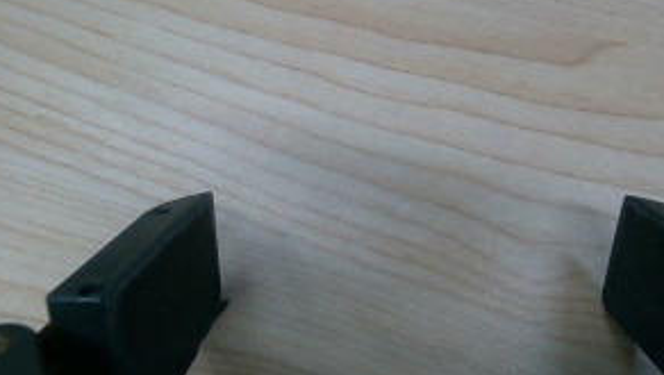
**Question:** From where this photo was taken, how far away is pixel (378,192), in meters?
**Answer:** 0.114 meters

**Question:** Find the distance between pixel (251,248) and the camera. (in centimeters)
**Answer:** 10.9 centimeters

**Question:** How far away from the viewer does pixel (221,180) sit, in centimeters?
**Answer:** 11.8 centimeters

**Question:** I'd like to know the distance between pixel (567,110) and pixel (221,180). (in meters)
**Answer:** 0.087 meters

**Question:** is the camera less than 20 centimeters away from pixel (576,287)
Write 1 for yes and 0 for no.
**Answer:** 1

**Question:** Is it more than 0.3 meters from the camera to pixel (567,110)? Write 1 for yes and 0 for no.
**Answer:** 0

